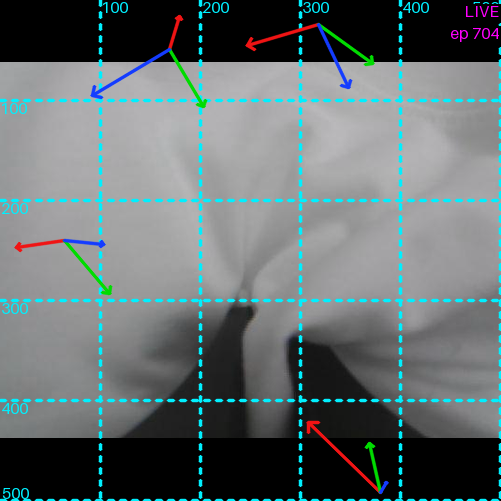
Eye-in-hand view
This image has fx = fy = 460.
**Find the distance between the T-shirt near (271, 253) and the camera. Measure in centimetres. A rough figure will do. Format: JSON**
{"estimate_cm": 12}

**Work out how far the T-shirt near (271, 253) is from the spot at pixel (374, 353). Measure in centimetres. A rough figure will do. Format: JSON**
{"estimate_cm": 4}

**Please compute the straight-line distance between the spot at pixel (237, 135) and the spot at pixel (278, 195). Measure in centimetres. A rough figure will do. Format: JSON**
{"estimate_cm": 2}

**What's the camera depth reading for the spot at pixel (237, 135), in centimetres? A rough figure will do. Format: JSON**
{"estimate_cm": 13}

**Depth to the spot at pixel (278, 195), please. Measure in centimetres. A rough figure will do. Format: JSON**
{"estimate_cm": 13}

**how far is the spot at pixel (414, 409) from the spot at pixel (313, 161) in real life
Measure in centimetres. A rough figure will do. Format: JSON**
{"estimate_cm": 7}

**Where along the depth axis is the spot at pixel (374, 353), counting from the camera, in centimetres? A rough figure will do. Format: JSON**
{"estimate_cm": 12}

